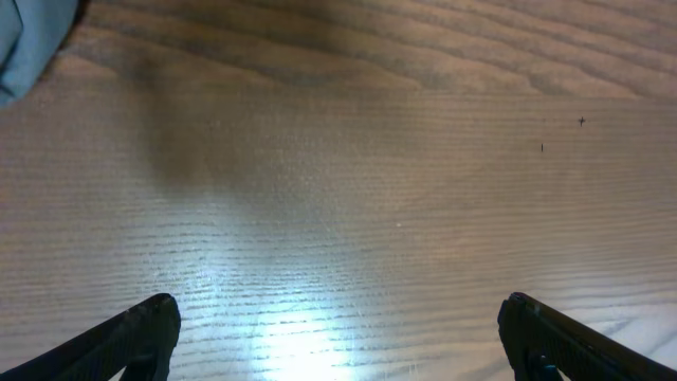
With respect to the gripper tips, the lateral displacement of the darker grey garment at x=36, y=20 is 11.9 cm left.
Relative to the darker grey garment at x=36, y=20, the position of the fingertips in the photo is lower.
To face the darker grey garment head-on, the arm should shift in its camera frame up.
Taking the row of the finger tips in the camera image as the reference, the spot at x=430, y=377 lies below it.
